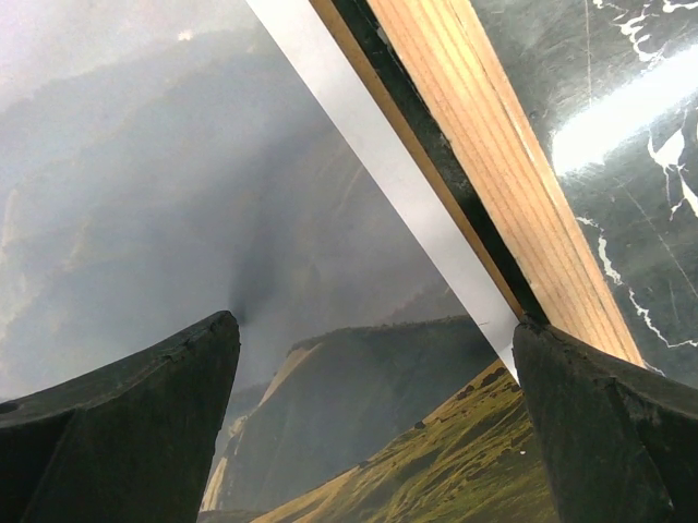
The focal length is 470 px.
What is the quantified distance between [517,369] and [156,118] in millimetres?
128

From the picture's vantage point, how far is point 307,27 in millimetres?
113

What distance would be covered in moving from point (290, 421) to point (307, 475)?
1.18 inches

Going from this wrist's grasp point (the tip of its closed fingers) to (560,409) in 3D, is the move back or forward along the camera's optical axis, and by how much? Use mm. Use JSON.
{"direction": "back", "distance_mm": 40}

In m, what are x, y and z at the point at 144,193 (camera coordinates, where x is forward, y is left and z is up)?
(0.137, 0.057, 0.019)

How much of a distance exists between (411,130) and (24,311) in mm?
137

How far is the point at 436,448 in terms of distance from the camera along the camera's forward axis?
6.87 inches

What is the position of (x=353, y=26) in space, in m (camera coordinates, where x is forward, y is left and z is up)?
(0.113, -0.001, 0.056)

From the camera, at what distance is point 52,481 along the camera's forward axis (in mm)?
69

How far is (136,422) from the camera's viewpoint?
9.1 centimetres

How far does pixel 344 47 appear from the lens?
11.4cm

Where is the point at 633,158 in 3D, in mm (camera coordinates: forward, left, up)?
(124, -78, 28)

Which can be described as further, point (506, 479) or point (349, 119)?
point (506, 479)

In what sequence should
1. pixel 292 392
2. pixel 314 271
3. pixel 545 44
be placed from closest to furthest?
pixel 545 44
pixel 314 271
pixel 292 392

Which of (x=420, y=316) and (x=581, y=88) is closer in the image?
(x=581, y=88)

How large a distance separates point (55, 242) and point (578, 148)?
0.154 metres

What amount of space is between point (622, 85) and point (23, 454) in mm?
142

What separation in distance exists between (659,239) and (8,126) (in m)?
0.185

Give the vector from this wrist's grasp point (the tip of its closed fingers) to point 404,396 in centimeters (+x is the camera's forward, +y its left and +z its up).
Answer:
(1.5, -1.1, -2.8)

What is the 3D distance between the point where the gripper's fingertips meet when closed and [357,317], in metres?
0.006

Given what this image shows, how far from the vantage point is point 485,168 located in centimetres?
12.5

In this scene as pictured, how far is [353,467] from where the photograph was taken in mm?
183

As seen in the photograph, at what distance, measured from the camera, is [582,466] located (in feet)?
0.317

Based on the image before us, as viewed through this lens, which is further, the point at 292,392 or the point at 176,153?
the point at 292,392

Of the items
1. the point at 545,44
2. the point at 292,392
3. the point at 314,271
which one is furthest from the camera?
the point at 292,392

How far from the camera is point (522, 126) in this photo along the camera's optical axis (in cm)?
12.1

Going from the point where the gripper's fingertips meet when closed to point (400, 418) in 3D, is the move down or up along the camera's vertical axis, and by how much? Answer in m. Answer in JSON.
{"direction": "down", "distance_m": 0.038}
